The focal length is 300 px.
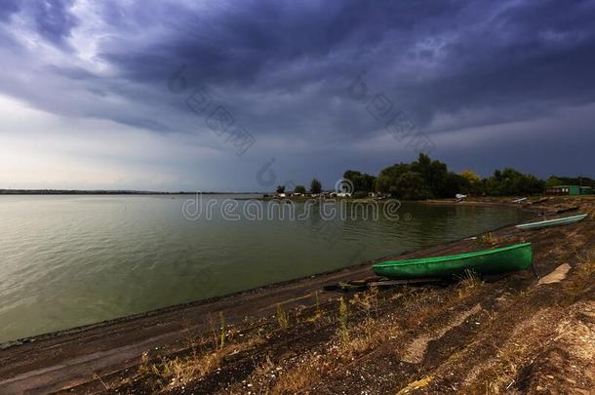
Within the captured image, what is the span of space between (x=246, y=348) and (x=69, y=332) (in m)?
9.69

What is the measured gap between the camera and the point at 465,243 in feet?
97.6

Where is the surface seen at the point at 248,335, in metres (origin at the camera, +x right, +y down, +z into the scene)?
(-1.73, 4.84, 10.54)

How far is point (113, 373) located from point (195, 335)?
10.1 ft

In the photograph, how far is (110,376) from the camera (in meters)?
8.55

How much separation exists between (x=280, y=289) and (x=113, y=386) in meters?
10.7

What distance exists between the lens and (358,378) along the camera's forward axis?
21.4 feet

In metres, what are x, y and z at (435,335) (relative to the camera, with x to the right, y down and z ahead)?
(3.76, 3.78, 8.16)

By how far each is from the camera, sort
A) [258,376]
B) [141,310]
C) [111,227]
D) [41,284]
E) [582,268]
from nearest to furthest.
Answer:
[258,376] < [582,268] < [141,310] < [41,284] < [111,227]

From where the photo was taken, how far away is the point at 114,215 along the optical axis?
7225 centimetres

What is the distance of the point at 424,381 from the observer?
19.8ft

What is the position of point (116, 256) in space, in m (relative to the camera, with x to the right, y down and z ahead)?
(-16.64, 5.47, 27.52)

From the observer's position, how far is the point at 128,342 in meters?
11.3

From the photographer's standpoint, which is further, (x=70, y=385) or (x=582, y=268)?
(x=582, y=268)

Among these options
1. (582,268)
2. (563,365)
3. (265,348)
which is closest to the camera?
(563,365)

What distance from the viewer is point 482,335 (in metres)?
7.81

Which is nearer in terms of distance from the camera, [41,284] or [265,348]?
[265,348]

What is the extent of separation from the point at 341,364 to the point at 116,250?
3038cm

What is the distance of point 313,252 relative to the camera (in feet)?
98.4

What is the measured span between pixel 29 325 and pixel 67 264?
11792mm

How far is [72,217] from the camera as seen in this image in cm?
6206

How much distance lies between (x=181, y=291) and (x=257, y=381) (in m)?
13.6

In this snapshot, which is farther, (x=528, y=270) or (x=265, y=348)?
(x=528, y=270)
